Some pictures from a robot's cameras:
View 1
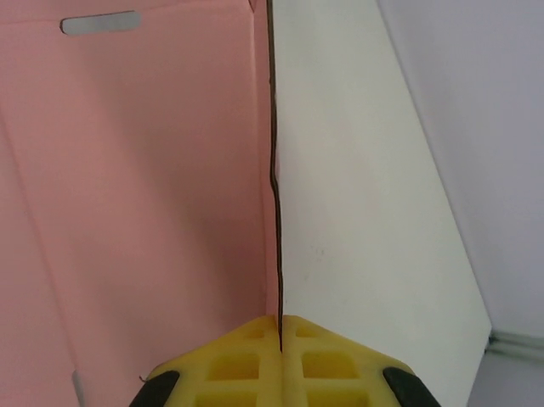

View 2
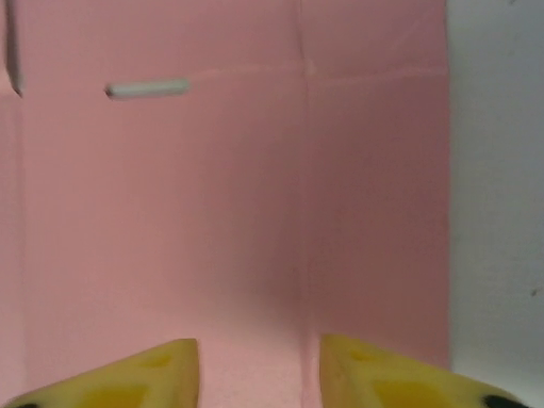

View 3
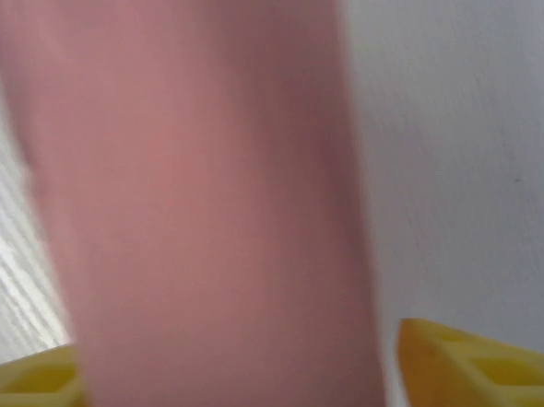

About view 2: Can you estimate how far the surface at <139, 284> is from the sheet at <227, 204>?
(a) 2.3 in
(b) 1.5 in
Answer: (b)
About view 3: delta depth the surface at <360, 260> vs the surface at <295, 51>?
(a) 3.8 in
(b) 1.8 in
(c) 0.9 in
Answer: (c)
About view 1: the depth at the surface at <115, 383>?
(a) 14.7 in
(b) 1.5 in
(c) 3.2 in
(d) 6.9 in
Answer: (d)
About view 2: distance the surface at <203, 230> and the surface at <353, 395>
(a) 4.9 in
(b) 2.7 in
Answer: (b)
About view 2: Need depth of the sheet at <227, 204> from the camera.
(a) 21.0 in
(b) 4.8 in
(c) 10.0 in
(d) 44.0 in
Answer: (b)
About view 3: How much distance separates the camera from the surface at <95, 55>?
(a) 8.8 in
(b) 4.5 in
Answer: (b)
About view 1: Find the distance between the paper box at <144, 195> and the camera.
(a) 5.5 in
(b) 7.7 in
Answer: (b)
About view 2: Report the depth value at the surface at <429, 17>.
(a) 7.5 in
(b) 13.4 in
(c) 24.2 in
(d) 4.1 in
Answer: (d)
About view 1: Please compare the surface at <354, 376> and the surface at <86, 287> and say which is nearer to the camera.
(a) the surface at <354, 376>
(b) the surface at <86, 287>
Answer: (a)
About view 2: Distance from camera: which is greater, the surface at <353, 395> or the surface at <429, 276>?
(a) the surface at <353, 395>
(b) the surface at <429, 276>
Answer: (b)
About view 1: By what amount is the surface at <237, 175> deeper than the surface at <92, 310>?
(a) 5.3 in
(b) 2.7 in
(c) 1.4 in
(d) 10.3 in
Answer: (b)
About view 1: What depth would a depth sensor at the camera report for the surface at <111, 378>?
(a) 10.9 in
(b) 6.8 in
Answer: (b)
